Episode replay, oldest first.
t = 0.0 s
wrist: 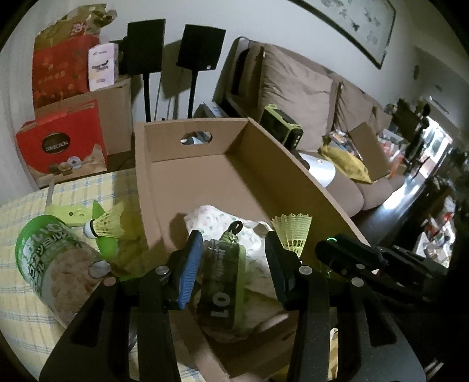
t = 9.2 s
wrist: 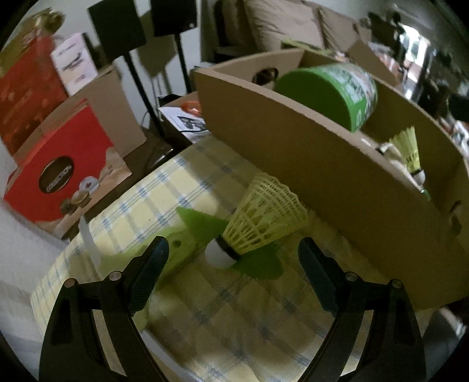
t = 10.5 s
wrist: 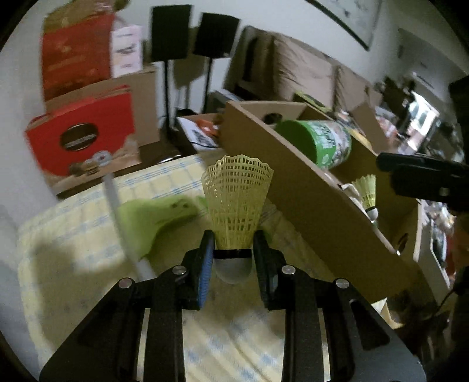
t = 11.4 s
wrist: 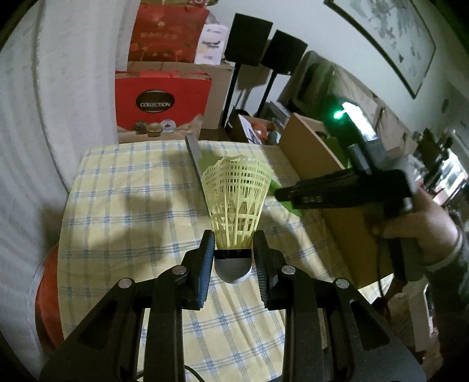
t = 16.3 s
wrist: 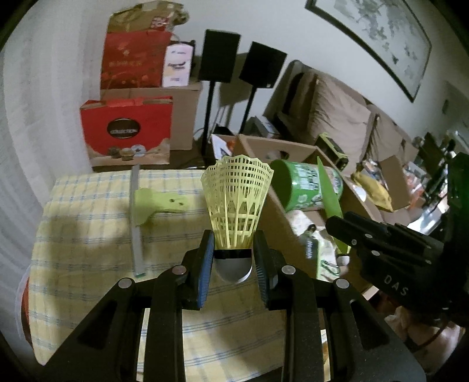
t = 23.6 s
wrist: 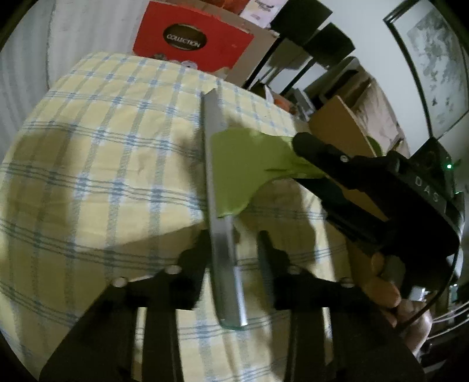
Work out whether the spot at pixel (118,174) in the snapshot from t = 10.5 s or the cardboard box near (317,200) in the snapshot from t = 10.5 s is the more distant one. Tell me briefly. Probably the spot at pixel (118,174) in the snapshot from t = 10.5 s.
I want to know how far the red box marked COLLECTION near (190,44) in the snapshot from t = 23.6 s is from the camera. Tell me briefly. Close to 34.9 cm.
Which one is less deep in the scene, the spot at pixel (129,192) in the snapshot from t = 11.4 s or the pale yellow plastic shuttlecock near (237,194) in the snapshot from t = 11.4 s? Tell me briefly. The pale yellow plastic shuttlecock near (237,194) in the snapshot from t = 11.4 s, it seems.
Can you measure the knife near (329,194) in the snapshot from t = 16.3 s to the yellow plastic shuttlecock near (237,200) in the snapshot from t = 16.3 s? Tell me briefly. My estimate is 11.7 cm.
